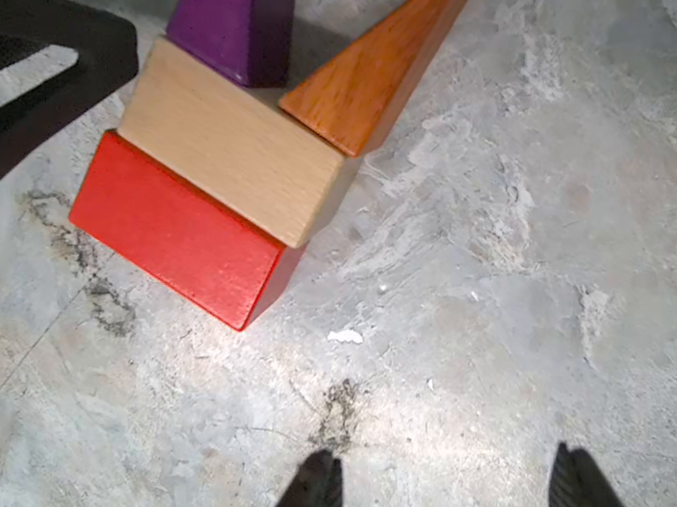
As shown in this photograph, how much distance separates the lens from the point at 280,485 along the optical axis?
0.218 m

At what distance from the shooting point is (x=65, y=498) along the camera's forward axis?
0.787 ft

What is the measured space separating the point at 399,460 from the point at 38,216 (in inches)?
5.63

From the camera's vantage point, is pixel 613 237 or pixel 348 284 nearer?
pixel 613 237

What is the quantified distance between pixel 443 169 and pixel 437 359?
57mm

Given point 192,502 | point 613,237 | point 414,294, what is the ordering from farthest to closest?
point 192,502 > point 414,294 > point 613,237

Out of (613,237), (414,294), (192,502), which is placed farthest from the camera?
(192,502)

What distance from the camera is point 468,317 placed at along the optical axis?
18.8 cm

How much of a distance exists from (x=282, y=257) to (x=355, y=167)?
0.105ft

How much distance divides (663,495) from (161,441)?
0.551 ft

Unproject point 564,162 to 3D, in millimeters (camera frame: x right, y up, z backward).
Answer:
(69, 26, -170)

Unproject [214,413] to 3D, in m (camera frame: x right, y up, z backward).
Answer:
(-0.039, -0.050, -0.218)

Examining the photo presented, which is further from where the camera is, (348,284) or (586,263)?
(348,284)

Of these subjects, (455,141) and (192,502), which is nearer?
(455,141)

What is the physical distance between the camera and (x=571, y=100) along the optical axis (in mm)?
166

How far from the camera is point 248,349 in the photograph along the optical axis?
20.9 centimetres

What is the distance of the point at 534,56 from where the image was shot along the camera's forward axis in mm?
166

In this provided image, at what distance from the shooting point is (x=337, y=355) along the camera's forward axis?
202mm

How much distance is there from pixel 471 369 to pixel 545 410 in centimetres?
2.6

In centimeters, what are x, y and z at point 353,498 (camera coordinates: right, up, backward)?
(0.7, -7.6, -21.1)

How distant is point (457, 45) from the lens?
171 mm

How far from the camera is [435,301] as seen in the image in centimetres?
19.0

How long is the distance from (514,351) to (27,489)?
18.0 centimetres
